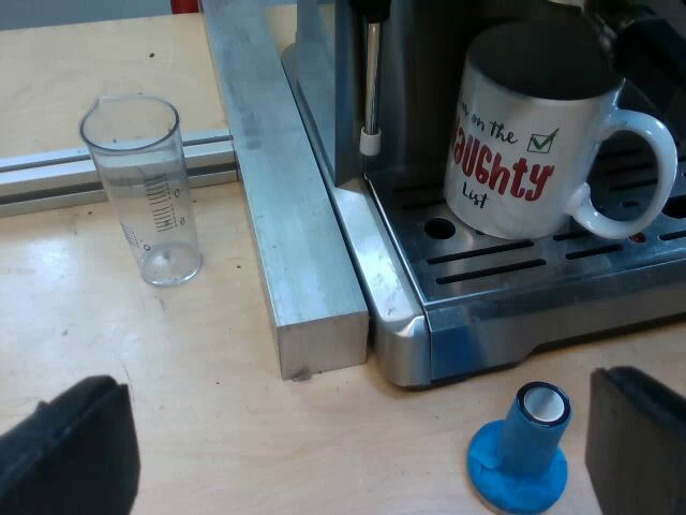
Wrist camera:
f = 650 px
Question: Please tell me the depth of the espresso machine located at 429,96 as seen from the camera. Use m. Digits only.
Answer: 0.384

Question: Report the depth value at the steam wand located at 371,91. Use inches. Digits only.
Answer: 14.4

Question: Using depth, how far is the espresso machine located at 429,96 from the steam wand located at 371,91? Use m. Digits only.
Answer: 0.039

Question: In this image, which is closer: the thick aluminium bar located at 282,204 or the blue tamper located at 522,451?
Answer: blue tamper

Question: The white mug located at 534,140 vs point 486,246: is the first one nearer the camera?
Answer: Yes.

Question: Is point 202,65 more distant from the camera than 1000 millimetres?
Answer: No.

